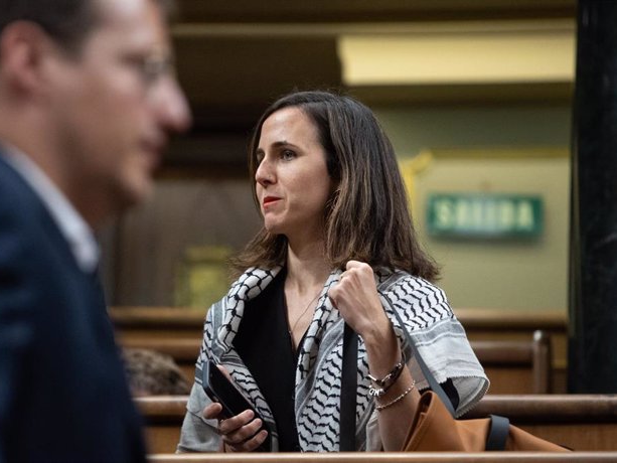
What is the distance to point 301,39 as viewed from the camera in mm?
15289

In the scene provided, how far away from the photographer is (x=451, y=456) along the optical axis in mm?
3655

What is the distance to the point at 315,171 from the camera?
17.0 ft

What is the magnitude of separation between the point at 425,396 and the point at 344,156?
3.76 feet

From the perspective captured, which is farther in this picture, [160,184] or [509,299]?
[160,184]

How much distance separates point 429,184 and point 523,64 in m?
1.71

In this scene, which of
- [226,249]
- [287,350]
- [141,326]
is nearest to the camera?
[287,350]

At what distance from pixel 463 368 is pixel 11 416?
10.2ft

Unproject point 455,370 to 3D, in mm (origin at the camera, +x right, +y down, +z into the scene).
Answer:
(294, 279, 4630)

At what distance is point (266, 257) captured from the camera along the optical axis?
5472 millimetres

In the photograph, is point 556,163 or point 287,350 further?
point 556,163

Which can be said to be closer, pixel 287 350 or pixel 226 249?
pixel 287 350

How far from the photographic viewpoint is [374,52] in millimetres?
15447

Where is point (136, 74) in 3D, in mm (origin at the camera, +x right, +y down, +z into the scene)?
(-135, -123, 1819)

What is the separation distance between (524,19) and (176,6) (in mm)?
12926

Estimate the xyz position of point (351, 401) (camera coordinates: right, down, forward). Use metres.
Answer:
(0.09, 0.34, 4.68)

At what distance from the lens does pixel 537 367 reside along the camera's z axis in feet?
26.6

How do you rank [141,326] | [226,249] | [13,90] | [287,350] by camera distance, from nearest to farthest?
[13,90] → [287,350] → [141,326] → [226,249]

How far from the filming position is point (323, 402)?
471 centimetres

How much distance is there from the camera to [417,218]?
16659mm

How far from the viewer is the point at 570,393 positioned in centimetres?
755

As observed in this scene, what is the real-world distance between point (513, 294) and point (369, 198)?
1133cm

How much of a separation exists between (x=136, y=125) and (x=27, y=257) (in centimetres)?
23
